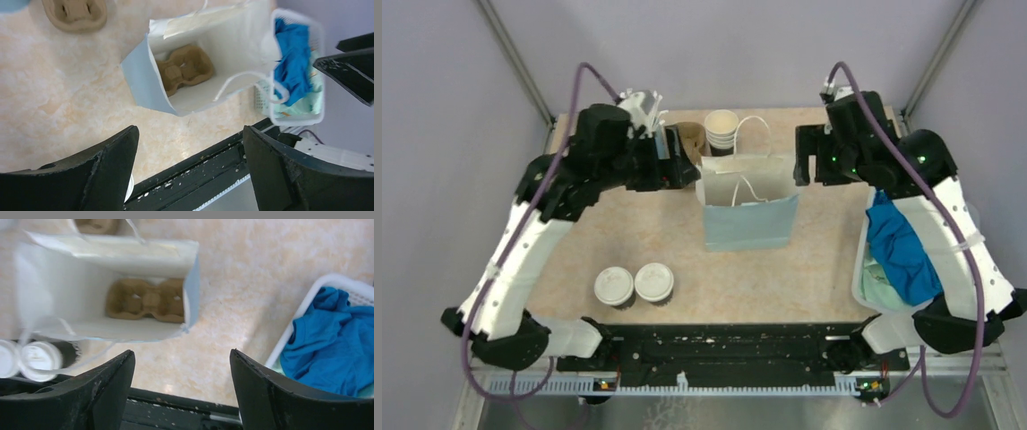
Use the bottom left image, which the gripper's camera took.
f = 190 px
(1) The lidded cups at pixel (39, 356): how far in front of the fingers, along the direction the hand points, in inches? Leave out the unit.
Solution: 5.2
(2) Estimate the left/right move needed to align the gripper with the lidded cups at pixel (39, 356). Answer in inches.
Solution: left: 12.4
